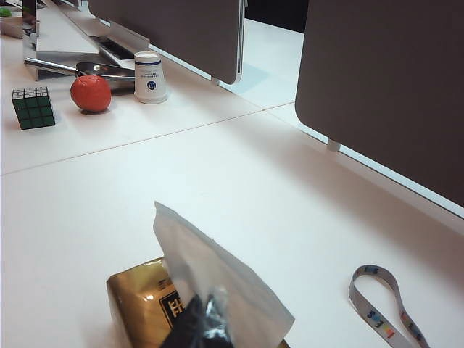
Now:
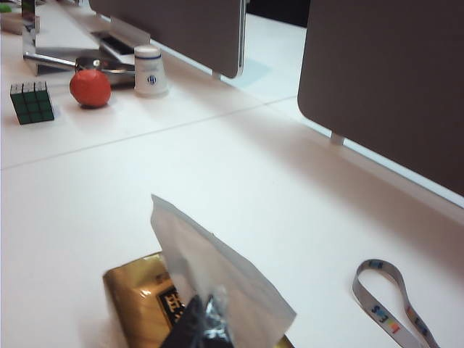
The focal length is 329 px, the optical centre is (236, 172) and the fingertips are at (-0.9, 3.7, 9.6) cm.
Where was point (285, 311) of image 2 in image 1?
[284, 316]
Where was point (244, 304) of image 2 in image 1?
[245, 309]
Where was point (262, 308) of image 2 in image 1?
[262, 314]
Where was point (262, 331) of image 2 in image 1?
[262, 336]
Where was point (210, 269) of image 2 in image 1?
[211, 274]
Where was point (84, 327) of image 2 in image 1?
[88, 332]
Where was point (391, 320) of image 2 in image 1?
[386, 325]
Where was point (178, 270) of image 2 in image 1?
[180, 276]
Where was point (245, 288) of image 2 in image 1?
[245, 294]
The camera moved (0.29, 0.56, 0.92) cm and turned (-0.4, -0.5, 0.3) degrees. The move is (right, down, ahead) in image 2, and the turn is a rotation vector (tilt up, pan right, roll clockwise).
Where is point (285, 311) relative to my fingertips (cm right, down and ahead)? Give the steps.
Same point in image 1: (284, 316)
Lens distortion: small
Corrected for the turn = (284, 316) rotated by (0.4, 0.5, -0.3) degrees = (288, 313)
Shift in x = 288 - 285 = 3 px, too small to triangulate
Depth ≈ 20.6 cm
Right of the camera = (x - centre x) * depth / focal length = (285 - 236) * 20.6 / 329 = 3.1 cm
Down from the camera = (y - centre y) * depth / focal length = (311 - 172) * 20.6 / 329 = 8.7 cm
From the fingertips = (right, down, depth) - fingertips = (3.1, 8.7, 20.6) - (-0.9, 3.7, 9.6) = (4.0, 5.0, 11.0) cm
Between the fingers? no
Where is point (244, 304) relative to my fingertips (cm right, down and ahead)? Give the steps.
Same point in image 1: (245, 309)
Lens distortion: small
Corrected for the turn = (245, 309) rotated by (0.4, 0.5, -0.3) degrees = (249, 306)
Shift in x = 249 - 244 = 5 px, too small to triangulate
Depth ≈ 21.4 cm
Right of the camera = (x - centre x) * depth / focal length = (244 - 236) * 21.4 / 329 = 0.5 cm
Down from the camera = (y - centre y) * depth / focal length = (304 - 172) * 21.4 / 329 = 8.6 cm
From the fingertips = (right, down, depth) - fingertips = (0.5, 8.6, 21.4) - (-0.9, 3.7, 9.6) = (1.4, 4.9, 11.8) cm
Between the fingers? no
